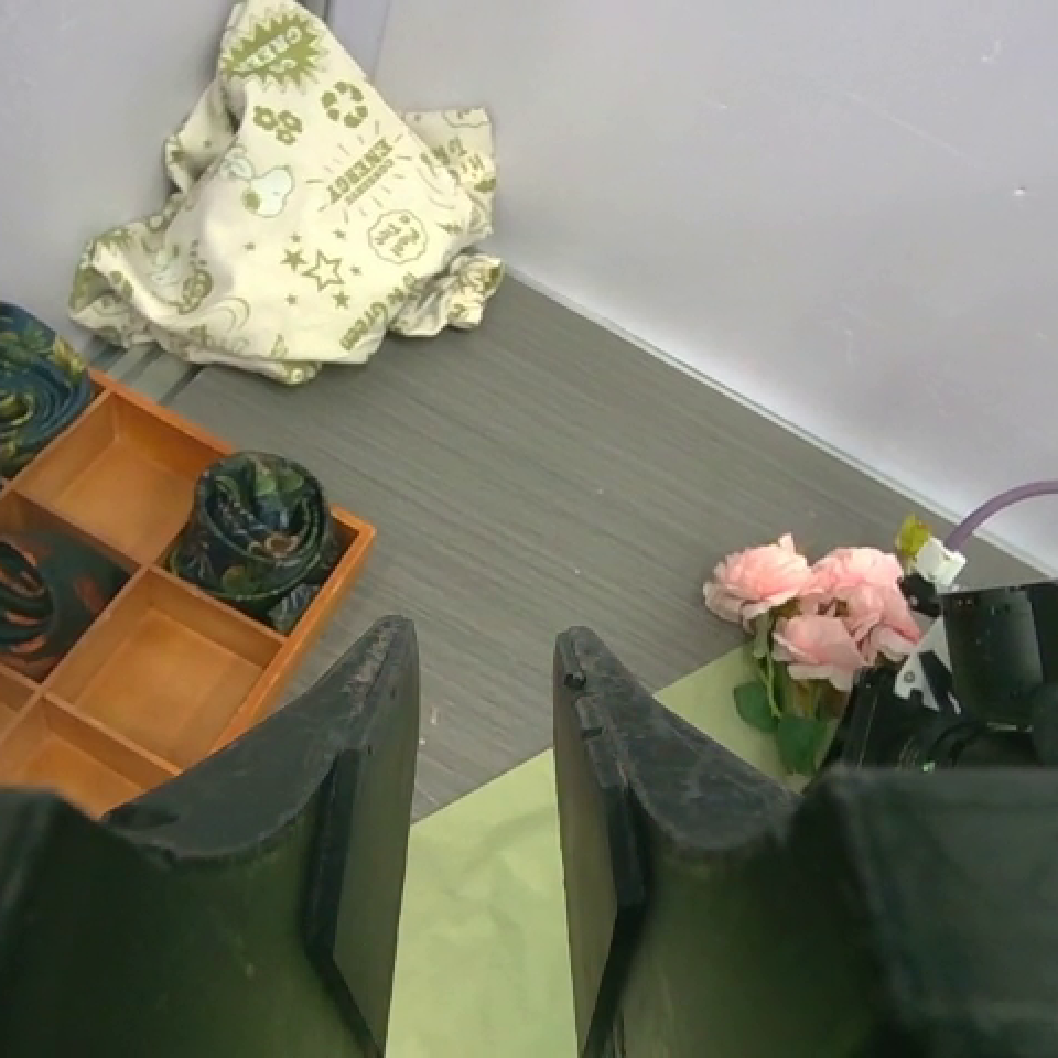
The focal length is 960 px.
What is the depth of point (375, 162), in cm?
63.8
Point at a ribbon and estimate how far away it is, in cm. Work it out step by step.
Location: (258, 545)
Edge pixels: (225, 602), (297, 463)
Size in pixels = √((297 - 225)² + (602 - 463)²) = 157 px
Actual size ≈ 8.6 cm
Distance = focal length · actual size / size in pixels = 960 · 8.6 / 157 = 52.6 cm
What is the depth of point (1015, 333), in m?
0.659
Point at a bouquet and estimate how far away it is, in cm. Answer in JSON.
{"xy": [823, 611], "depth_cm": 58.0}
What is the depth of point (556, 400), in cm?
70.4
